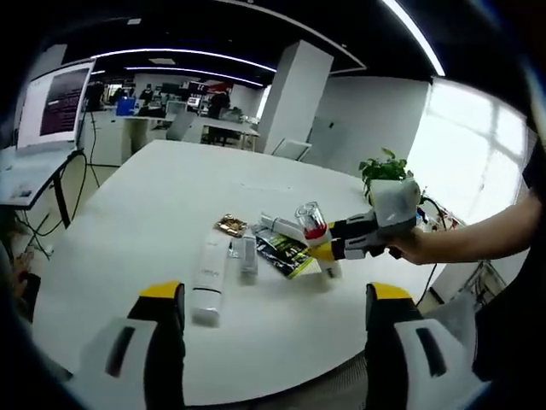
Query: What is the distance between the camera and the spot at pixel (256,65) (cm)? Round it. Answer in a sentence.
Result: The spot at pixel (256,65) has a depth from the camera of 398 centimetres.
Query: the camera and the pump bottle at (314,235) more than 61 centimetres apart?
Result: no
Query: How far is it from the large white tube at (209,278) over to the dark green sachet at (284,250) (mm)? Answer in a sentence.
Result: The distance of the large white tube at (209,278) from the dark green sachet at (284,250) is about 189 millimetres.
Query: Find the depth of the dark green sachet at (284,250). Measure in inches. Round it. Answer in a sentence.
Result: The estimated depth of the dark green sachet at (284,250) from the camera is 15 inches.
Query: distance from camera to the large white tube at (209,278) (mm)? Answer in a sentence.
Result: The distance between the lens and the large white tube at (209,278) is 234 millimetres.
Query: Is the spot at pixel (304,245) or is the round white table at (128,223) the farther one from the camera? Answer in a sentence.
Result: Of the spot at pixel (304,245) and the round white table at (128,223), the one with the larger depth is the spot at pixel (304,245).
